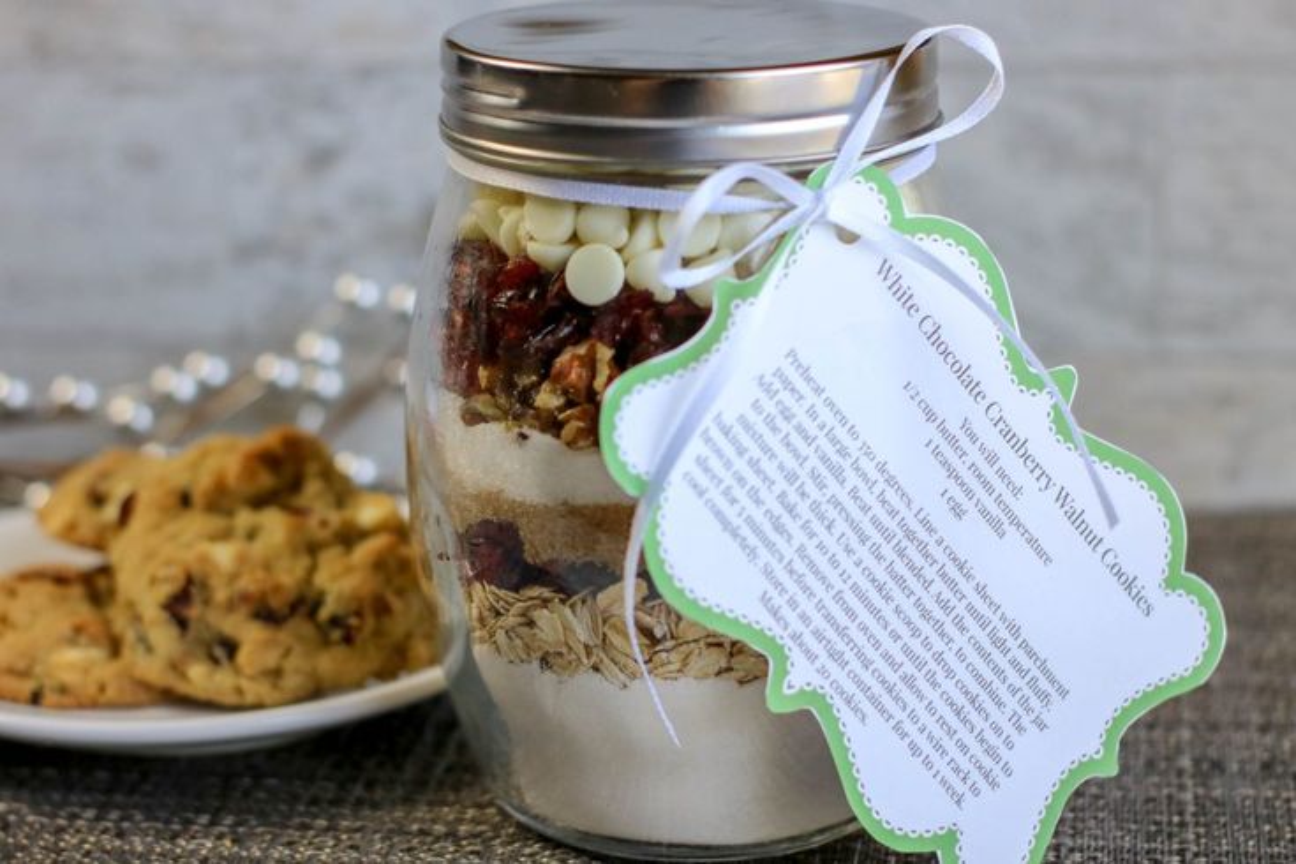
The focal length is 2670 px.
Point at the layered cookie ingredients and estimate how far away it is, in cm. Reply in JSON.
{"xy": [575, 536], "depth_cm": 49.0}
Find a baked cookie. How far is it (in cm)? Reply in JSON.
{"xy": [270, 588], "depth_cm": 56.0}
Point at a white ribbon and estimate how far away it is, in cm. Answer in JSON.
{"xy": [789, 221], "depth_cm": 47.2}
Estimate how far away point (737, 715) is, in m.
0.50
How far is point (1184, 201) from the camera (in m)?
0.73
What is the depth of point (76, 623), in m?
0.57
